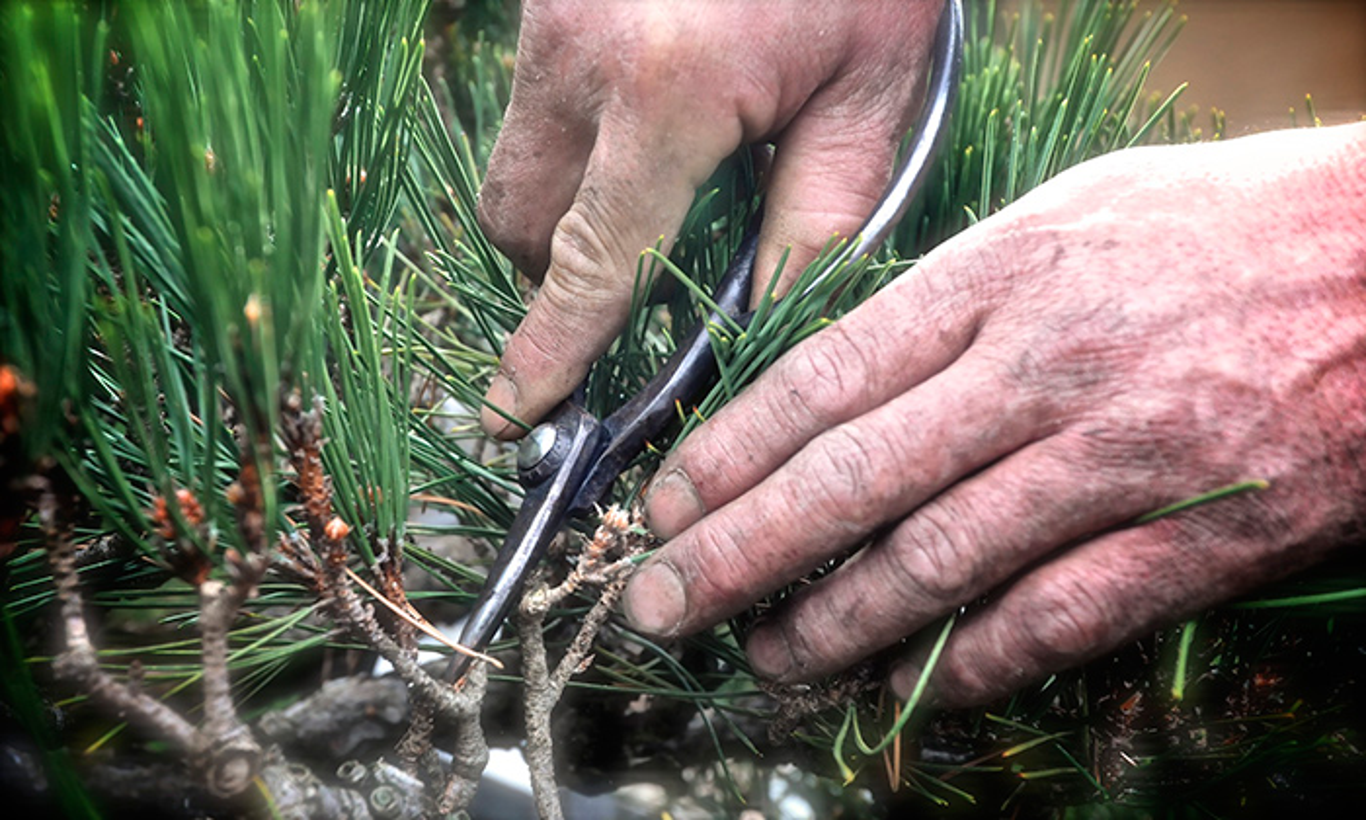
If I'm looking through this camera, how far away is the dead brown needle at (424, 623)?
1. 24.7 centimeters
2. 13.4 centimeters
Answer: 1
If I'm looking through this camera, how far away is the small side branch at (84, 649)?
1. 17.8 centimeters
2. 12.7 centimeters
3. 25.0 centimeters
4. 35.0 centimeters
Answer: 1
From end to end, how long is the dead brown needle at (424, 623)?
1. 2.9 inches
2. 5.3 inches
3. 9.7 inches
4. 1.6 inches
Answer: 4
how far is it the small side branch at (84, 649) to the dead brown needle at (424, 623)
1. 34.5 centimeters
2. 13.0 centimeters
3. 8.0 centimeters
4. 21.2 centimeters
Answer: 3
